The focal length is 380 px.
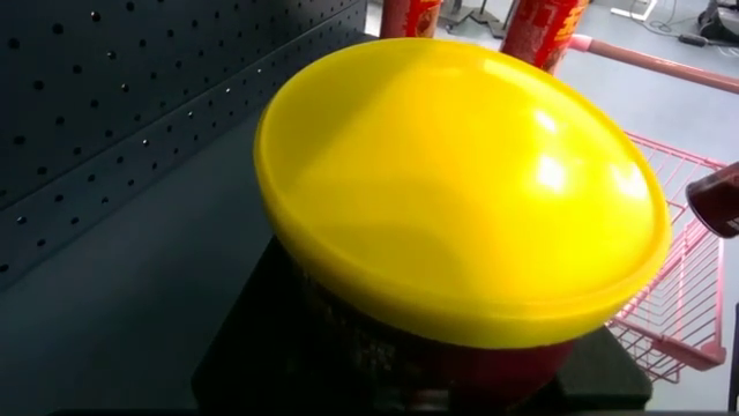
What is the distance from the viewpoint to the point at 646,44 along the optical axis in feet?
10.597

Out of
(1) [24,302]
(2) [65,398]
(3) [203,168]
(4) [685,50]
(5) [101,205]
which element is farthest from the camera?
(4) [685,50]

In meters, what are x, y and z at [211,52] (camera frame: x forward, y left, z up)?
(0.350, 0.146, 0.154)

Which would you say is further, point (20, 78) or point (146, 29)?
point (146, 29)

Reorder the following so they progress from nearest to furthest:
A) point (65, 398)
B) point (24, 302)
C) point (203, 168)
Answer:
1. point (65, 398)
2. point (24, 302)
3. point (203, 168)

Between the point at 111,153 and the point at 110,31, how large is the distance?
0.285 ft

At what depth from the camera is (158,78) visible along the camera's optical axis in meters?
0.308

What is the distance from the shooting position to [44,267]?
0.267 metres

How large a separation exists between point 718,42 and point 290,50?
178.16 inches

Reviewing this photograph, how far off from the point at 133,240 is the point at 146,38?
0.510 ft

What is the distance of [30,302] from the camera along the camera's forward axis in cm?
25.0

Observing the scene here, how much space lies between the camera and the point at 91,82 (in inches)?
10.26

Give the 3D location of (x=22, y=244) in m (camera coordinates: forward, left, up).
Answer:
(0.255, 0.234, -0.018)

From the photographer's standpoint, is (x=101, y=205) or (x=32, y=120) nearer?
(x=32, y=120)

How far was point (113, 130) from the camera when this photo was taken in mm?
287

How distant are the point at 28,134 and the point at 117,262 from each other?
9.9 cm

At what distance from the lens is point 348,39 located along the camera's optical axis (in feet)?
1.874

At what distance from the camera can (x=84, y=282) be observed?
26.3 centimetres

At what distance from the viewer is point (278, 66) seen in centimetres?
45.0

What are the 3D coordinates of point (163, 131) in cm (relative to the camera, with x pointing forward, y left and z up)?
(32.8, 17.8, 7.6)

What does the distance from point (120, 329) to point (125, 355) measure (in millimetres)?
19

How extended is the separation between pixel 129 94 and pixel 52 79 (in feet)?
0.175

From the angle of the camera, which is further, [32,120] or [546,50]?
[546,50]
